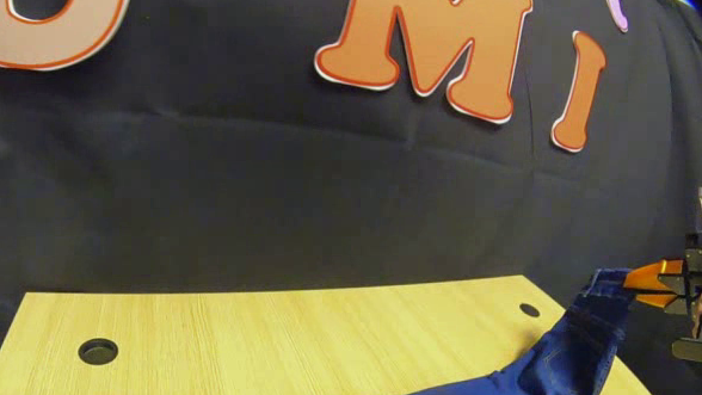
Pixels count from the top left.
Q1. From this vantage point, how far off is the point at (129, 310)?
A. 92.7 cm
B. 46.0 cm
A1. B

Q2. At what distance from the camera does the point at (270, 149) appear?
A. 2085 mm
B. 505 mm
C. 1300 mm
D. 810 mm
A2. B

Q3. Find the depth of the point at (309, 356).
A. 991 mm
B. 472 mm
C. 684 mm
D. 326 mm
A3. B

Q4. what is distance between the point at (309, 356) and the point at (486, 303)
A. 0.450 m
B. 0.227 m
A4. A

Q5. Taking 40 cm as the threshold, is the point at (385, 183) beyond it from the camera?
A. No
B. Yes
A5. B

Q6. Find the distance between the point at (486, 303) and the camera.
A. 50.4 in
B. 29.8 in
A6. B

